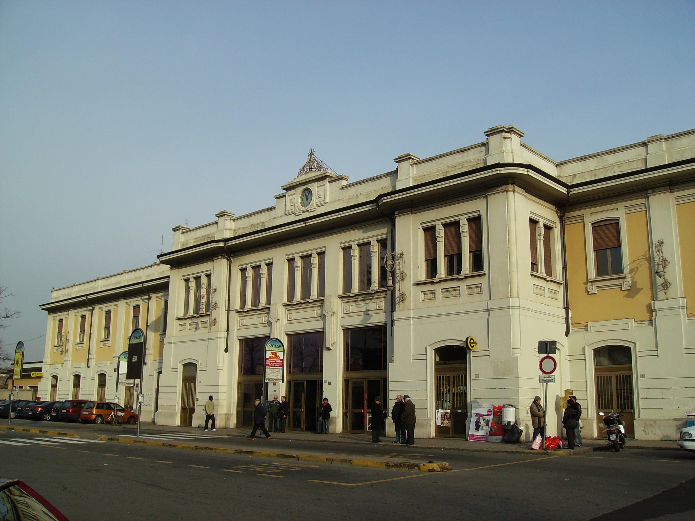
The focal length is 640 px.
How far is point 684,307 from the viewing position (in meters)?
22.4

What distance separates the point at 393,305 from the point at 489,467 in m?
12.2

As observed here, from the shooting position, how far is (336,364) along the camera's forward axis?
93.1ft

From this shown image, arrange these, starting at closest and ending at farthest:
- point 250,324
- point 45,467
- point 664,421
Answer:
point 45,467
point 664,421
point 250,324

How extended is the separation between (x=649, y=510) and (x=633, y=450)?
11.3 metres

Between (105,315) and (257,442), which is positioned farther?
(105,315)

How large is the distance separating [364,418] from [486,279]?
8.24 metres

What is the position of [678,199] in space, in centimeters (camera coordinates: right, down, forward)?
(1216, -224, 2333)

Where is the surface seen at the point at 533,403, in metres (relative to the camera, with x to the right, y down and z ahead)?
(5.74, 4.40, 19.58)

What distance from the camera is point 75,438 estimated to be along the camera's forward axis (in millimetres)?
24232

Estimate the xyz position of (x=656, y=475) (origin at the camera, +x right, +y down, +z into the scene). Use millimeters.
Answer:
(6359, 4424, 13095)

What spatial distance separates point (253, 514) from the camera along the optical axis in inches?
343

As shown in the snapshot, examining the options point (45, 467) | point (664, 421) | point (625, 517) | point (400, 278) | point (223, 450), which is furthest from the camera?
point (400, 278)

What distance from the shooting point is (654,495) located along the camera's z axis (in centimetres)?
1059

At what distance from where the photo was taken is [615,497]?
10.3 metres

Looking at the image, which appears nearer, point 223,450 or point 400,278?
point 223,450

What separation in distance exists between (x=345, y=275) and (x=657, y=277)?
42.4ft

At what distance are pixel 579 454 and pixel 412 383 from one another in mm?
8026

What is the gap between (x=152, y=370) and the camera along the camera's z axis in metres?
42.4

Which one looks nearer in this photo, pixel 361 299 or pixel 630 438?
pixel 630 438

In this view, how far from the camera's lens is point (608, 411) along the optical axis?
23.8 m

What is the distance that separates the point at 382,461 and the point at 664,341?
1335cm

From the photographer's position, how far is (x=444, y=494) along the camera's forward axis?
407 inches
